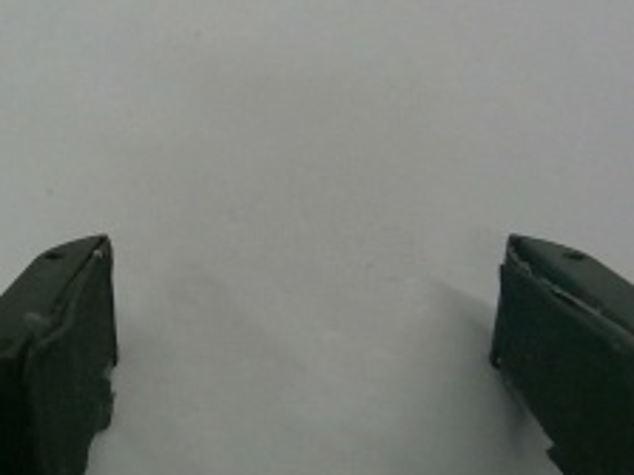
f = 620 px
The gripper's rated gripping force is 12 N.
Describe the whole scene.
Two dark, worn gripper fingers reach in from the lower left and lower right, with an open gap between them. Behind them is a plain pale grey surface with faint shadows, and nothing is being held.
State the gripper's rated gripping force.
12 N
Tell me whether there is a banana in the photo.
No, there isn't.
What distance is the bare sheet at column 265, row 89 from the camera at? Measure in meters.
0.137
the point at column 592, row 411 vs the point at column 183, row 268, which is further away
point at column 183, row 268
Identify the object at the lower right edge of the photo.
It looks like a dark, worn gripper finger.
